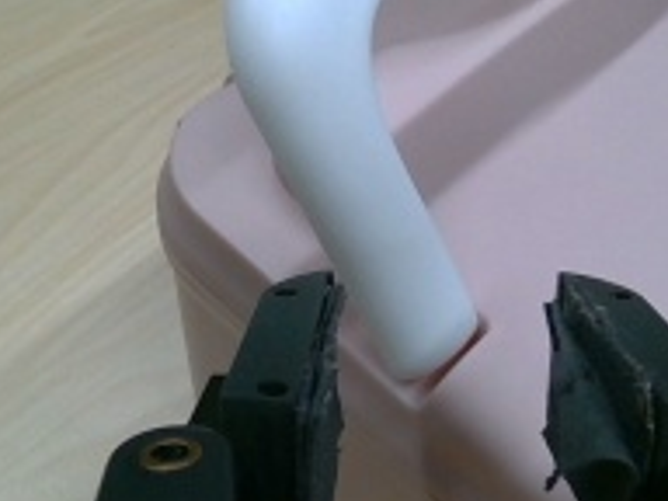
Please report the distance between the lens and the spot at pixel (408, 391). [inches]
5.4in
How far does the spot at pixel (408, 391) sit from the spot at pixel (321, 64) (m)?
0.062m
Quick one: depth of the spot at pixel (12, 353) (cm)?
28.8cm
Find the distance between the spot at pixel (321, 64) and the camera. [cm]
10.6cm
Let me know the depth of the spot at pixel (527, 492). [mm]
113mm
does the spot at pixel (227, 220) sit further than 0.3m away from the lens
no
